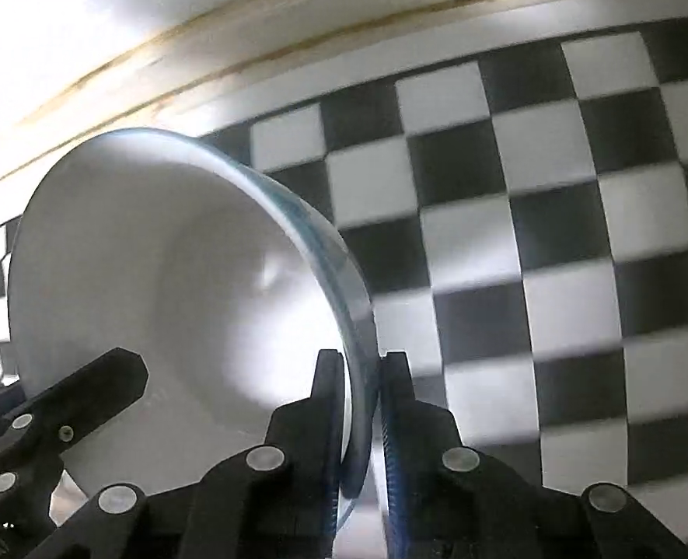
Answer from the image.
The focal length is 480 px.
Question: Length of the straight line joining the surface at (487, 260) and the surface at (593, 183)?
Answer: 0.060 meters

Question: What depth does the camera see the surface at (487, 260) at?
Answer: 0.211 meters

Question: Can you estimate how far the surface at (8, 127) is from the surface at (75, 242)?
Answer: 0.271 meters

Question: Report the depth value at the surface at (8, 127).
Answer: 0.293 meters

